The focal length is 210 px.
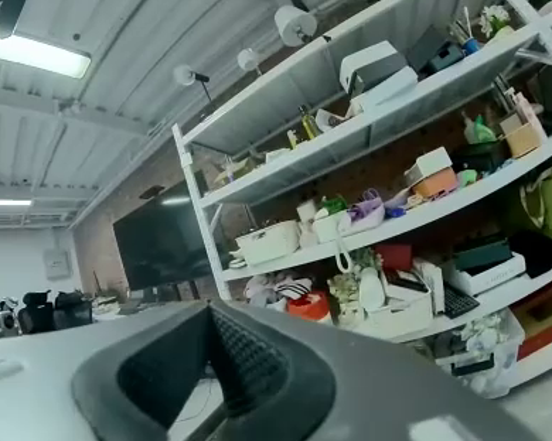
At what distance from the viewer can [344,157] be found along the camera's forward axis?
134.8 cm

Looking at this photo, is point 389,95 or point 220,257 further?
point 220,257

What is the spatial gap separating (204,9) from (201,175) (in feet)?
4.348

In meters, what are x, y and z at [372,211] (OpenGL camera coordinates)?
(0.395, 0.032, -0.888)

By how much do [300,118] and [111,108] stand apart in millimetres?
1878

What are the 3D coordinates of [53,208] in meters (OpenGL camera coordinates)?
(-4.037, 0.104, -2.588)

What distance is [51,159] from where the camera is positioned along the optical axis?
1671 mm

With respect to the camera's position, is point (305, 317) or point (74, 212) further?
point (74, 212)

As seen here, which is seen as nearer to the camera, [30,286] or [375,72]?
[375,72]

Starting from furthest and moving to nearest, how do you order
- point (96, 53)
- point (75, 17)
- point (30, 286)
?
point (30, 286), point (96, 53), point (75, 17)

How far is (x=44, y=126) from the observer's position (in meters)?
1.214

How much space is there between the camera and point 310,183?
4.905 ft

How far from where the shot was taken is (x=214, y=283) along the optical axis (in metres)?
1.878

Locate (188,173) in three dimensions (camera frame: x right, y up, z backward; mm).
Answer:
(-488, 269, -1129)

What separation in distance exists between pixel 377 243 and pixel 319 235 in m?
0.313

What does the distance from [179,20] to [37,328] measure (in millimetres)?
3134

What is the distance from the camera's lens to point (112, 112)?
1621 millimetres

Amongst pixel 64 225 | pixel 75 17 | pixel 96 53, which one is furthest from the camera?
pixel 64 225

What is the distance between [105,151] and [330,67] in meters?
2.815

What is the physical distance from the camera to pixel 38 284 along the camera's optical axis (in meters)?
2.550

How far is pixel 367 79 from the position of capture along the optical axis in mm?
784

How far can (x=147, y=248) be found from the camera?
4.935 feet

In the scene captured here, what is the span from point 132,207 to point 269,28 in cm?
258.3
